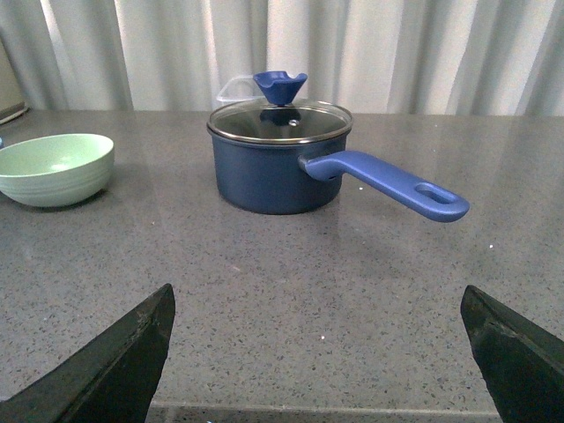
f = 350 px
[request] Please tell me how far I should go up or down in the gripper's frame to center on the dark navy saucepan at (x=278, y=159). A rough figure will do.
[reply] down 2 in
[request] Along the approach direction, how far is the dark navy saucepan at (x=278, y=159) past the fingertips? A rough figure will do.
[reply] 10 in
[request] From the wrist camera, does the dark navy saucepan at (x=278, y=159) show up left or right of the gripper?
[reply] left
